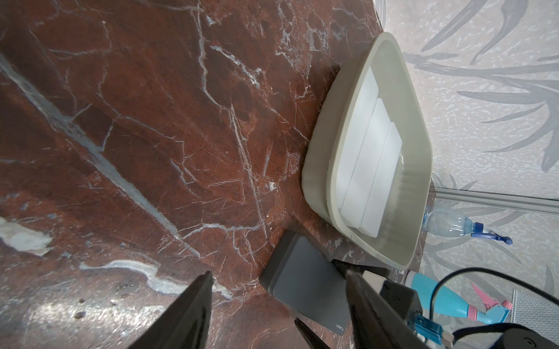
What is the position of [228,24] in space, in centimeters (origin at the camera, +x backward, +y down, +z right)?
(-17.7, -12.7, -4.5)

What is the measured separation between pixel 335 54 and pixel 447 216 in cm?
59.8

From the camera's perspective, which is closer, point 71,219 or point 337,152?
point 71,219

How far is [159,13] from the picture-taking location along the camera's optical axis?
0.469 ft

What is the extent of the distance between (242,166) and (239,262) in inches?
3.66

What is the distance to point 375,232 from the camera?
351mm

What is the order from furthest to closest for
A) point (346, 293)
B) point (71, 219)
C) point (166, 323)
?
point (71, 219)
point (346, 293)
point (166, 323)

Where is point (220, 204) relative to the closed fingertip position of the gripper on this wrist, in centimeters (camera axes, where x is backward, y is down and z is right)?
(-9.0, -2.3, -5.5)

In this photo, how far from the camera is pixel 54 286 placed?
11.9 cm

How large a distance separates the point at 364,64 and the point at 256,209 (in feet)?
0.63

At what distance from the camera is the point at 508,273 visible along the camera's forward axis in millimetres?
602

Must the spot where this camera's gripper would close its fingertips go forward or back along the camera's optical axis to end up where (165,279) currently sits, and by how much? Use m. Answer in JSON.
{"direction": "forward", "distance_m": 0.063}

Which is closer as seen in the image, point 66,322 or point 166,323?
point 166,323

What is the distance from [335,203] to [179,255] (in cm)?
15.1

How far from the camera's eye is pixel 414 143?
42.5cm

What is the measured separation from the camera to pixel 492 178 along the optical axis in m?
0.64

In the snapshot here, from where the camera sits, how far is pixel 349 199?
0.935 feet

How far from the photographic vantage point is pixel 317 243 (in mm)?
290

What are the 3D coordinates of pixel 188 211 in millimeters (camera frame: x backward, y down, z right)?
(-167, 30, -76)

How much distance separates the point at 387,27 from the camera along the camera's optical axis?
1.306 feet

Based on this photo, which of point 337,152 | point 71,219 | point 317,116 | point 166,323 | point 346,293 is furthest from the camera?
point 317,116

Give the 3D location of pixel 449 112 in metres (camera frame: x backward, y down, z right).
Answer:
(-0.504, -0.149, 0.440)

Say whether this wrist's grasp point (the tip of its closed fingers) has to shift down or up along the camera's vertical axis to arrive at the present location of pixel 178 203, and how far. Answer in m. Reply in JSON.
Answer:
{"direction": "up", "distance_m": 0.028}

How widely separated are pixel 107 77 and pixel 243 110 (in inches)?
3.98

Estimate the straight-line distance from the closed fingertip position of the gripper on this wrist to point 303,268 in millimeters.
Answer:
150

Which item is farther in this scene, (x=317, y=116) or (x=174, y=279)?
(x=317, y=116)

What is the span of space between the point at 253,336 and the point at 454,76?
0.59 meters
